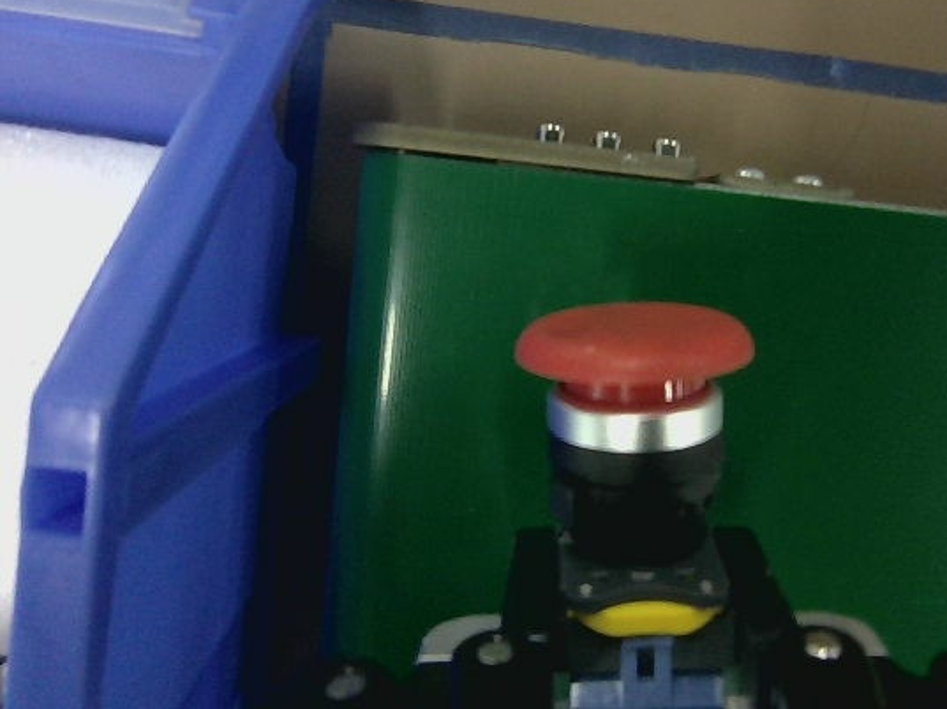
[request] How long is the red button in actual size in mm?
[reply] It's 41 millimetres long.
